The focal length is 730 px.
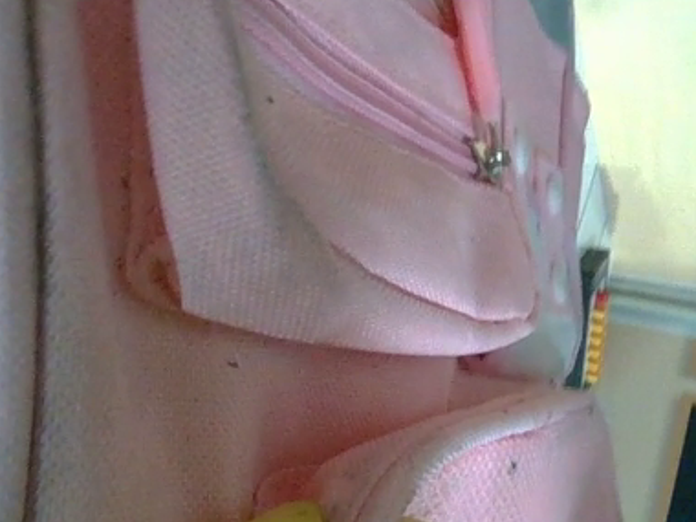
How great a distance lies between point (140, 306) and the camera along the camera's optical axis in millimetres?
85

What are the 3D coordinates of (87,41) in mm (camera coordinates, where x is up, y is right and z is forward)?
(24, -29, 79)

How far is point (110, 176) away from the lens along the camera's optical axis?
8.1 cm

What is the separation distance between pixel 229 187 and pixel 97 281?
1.9 cm

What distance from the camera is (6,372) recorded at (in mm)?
70

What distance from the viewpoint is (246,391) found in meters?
0.098

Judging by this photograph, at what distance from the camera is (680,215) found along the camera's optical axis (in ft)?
2.310

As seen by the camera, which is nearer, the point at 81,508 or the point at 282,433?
the point at 81,508

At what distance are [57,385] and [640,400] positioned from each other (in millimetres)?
835

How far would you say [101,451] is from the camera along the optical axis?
0.077 m

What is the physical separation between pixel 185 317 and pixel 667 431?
0.811 metres

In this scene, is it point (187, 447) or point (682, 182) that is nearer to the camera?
point (187, 447)

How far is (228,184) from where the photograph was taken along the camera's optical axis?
8.6cm

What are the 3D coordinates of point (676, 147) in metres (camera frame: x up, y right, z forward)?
(0.095, 0.275, 0.618)

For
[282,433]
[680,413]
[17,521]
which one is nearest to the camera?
[17,521]

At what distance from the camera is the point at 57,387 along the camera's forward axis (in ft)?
0.243

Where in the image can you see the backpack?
(471,464)
